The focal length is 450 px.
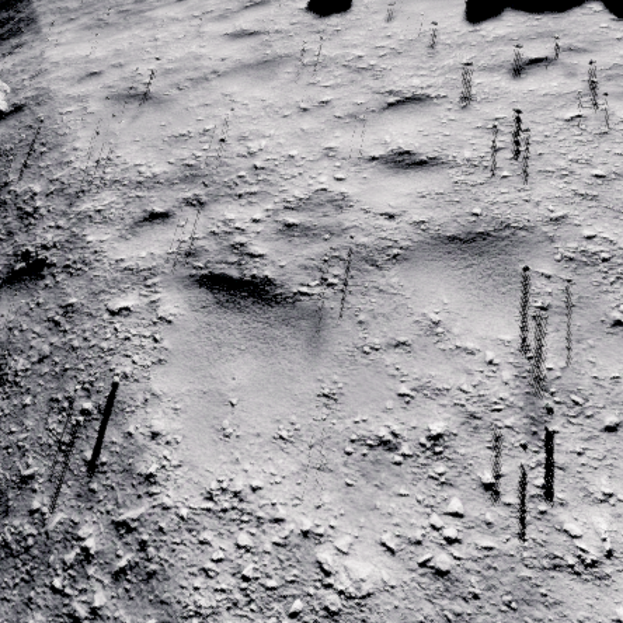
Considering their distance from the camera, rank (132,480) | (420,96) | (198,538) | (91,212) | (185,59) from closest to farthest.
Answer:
(198,538) → (132,480) → (91,212) → (420,96) → (185,59)

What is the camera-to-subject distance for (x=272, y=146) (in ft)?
15.2

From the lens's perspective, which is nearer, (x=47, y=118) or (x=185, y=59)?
(x=47, y=118)

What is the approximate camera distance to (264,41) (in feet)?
20.9

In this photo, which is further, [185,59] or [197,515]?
[185,59]

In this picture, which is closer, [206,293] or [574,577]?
[574,577]

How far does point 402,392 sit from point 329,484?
28.4 inches

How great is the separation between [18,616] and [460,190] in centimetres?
425

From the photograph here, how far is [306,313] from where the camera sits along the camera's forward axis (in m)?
3.20

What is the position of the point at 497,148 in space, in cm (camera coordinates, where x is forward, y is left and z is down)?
(416, -158, -142)

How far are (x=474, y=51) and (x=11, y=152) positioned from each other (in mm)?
5939

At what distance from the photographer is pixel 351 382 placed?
113 inches

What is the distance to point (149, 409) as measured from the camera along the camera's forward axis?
283 centimetres

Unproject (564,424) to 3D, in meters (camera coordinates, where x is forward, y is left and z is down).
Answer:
(2.65, -1.37, 0.63)

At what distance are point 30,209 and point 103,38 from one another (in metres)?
4.86

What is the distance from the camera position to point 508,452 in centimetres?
257

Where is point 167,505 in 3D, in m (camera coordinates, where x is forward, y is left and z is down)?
(2.46, 0.83, 1.11)

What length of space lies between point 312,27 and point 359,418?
19.4 ft

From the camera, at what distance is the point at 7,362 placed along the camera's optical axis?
3.46m

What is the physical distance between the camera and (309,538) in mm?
2335

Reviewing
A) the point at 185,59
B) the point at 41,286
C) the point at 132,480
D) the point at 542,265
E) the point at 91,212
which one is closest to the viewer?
the point at 132,480

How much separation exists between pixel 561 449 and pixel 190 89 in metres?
5.68

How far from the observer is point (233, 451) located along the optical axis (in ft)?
8.64
